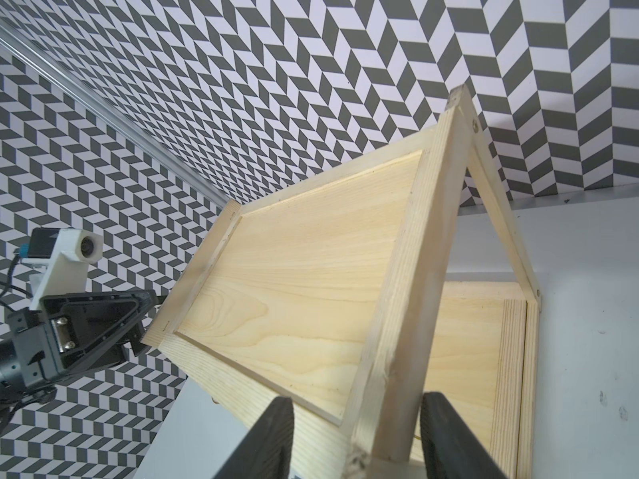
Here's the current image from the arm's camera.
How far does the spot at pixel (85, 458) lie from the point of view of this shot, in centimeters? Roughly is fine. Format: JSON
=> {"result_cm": 62}
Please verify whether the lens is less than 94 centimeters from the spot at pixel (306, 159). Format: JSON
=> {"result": true}
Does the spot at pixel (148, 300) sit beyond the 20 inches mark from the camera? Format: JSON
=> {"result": false}
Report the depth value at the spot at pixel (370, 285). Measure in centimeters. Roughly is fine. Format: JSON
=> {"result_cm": 13}
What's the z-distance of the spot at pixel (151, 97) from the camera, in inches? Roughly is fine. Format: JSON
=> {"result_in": 22}
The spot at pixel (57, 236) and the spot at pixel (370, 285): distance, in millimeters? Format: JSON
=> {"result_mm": 334}
